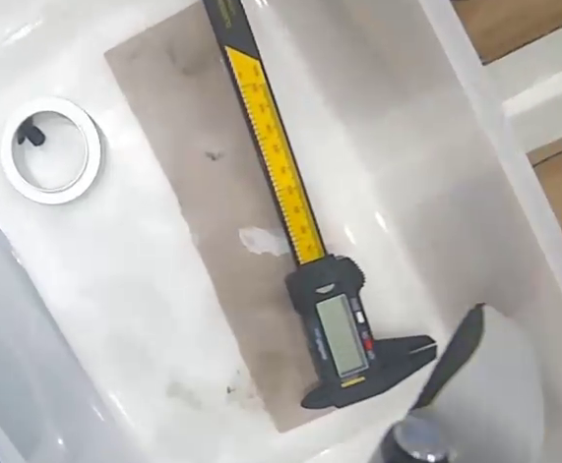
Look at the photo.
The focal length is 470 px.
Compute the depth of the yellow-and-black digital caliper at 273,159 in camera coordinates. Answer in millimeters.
around 236 mm

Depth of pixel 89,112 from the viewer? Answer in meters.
around 0.227 m

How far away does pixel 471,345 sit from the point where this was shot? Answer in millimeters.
around 100 mm

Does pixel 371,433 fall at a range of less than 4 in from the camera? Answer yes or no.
no

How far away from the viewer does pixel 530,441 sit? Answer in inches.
around 3.5 in

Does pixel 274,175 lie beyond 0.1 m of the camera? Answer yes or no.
yes

